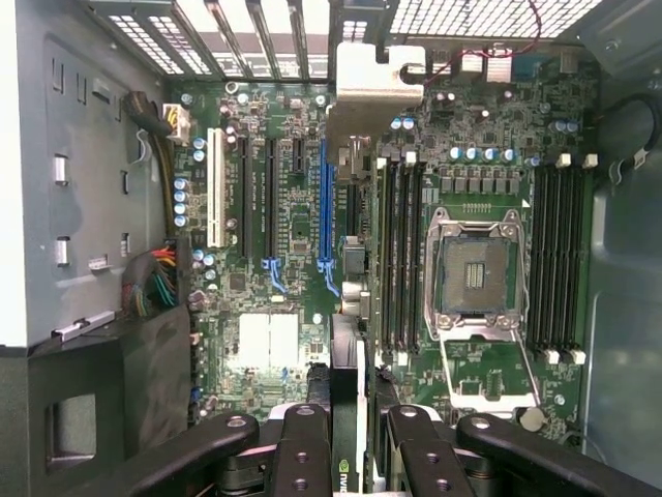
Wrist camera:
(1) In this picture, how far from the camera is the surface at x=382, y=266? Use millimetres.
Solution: about 311 millimetres
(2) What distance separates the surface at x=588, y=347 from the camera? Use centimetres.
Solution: about 31.4 centimetres
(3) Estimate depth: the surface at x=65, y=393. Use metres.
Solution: about 0.178 metres
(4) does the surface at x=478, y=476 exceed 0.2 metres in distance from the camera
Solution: nope
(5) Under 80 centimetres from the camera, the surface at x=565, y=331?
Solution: yep
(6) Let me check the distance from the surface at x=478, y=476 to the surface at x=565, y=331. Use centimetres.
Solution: about 27.0 centimetres
